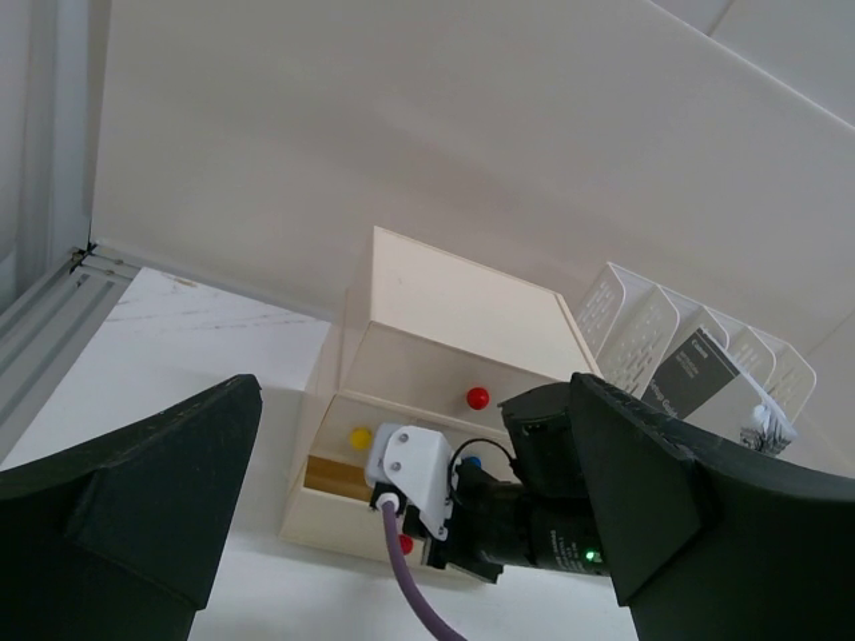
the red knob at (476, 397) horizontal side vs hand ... right
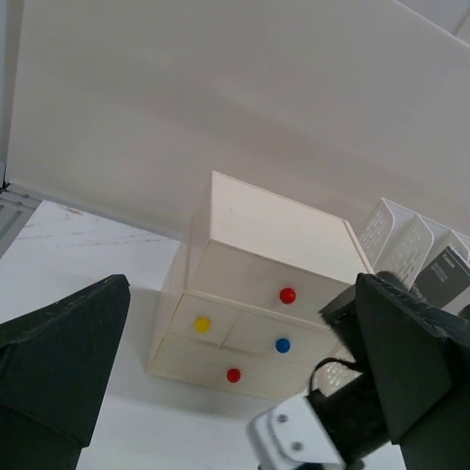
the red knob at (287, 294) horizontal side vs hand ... right
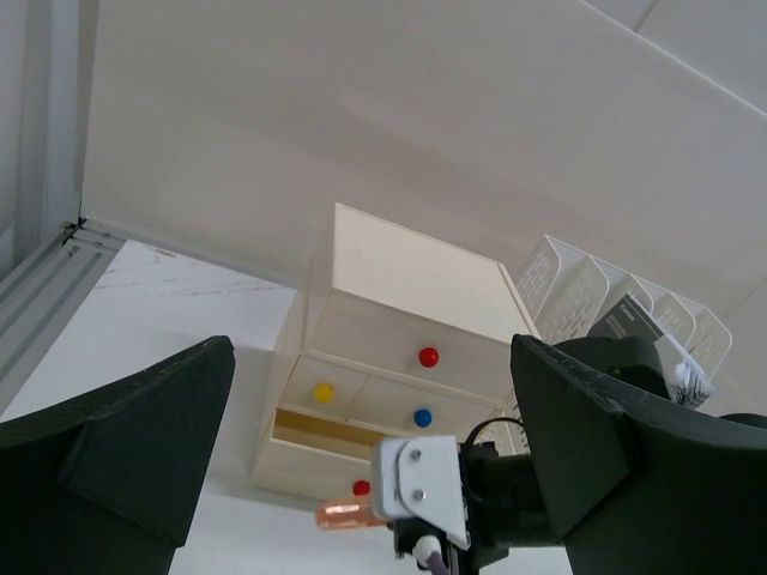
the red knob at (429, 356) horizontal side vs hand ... right
